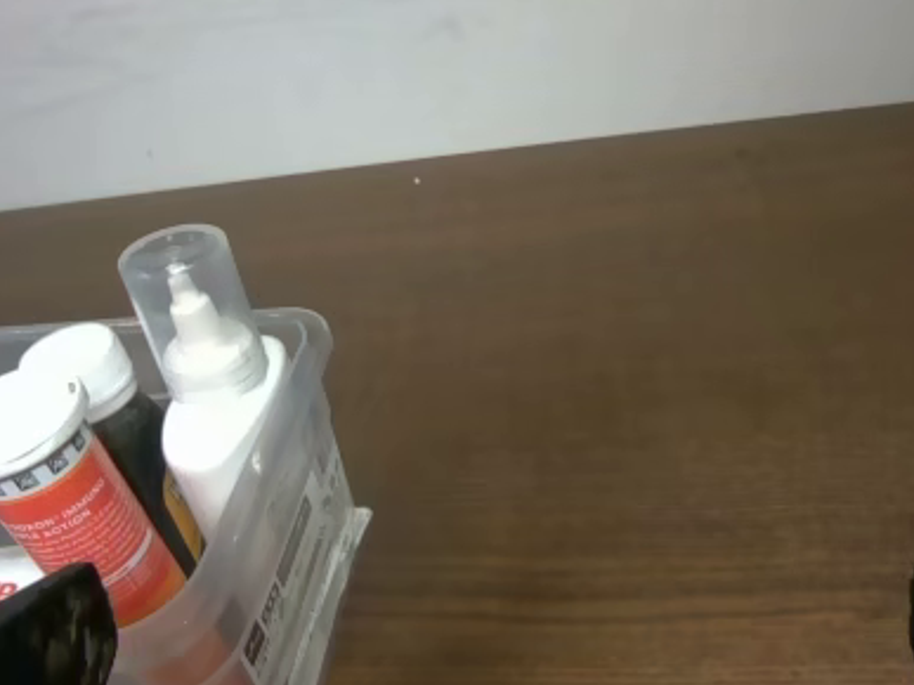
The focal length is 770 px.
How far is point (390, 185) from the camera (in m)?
0.585
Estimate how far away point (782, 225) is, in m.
0.451
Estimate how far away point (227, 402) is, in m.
0.218
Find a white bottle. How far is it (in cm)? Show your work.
Position in the image: (220, 362)
Opposite edges: (184, 228), (241, 472)
Span in the image = √((241 - 184)² + (472 - 228)²) = 251 px
Physical span ≈ 7.2 cm
Depth = focal length × physical span / span in the image = 770 × 7.2 / 251 = 22.1 cm
